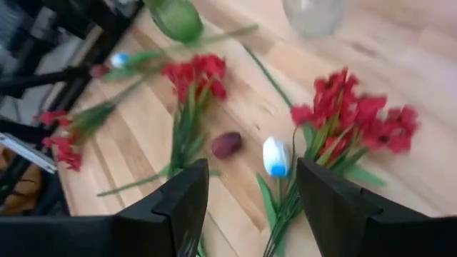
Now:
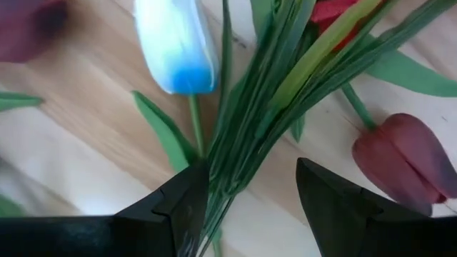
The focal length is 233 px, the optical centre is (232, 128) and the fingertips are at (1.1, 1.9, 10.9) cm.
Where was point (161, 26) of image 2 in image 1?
[271, 151]
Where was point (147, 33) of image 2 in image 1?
[265, 152]
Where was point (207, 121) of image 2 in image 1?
[283, 191]
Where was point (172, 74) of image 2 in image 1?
[271, 167]
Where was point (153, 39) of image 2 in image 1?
[268, 155]
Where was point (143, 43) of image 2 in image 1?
[263, 155]
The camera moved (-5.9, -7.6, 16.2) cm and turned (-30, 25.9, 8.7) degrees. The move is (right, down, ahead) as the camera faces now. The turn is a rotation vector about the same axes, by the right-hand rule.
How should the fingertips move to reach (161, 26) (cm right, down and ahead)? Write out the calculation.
Same point in image 1: (271, 151)
Lens distortion: small, but the parallax is too slight for a reliable depth
Depth by eye ≈ 9.6 cm
Right of the camera = (x − centre x) × depth / focal length = (161 − 232) × 9.6 / 233 = -2.9 cm
Down from the camera = (y − centre y) × depth / focal length = (26 − 128) × 9.6 / 233 = -4.2 cm
Offset = (right, down, depth) − fingertips = (-2.9, -4.2, 9.6) − (1.1, 1.9, 10.9) = (-4.0, -6.1, -1.3) cm
Would the fingertips close on that exact spot? no
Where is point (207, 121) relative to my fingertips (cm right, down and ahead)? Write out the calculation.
Same point in image 1: (283, 191)
Lens distortion: small
Without the rotation = (283, 191) rotated by (30, -25.9, -8.7) degrees = (173, 64)
Shift in y = 64 − 121 = -57 px
Pixels from centre = 64 − 128 = -64 px
Depth = (focal length × move down − pixels from centre × move ahead) / shift = (233 × (-7.6) − (-64) × 16.2) / (-57) = (-1770.8 − (-1036.8)) / (-57) = -734 / (-57) = 12.9 cm
Right of the camera = (x − centre x) × depth / focal length = (207 − 232) × 12.9 / 233 = -1.4 cm
Down from the camera = (y − centre y) × depth / focal length = (121 − 128) × 12.9 / 233 = -0.4 cm
Offset = (right, down, depth) − fingertips = (-1.4, -0.4, 12.9) − (1.1, 1.9, 10.9) = (-2.5, -2.3, 2.0) cm
Would the fingertips close on that exact spot? no
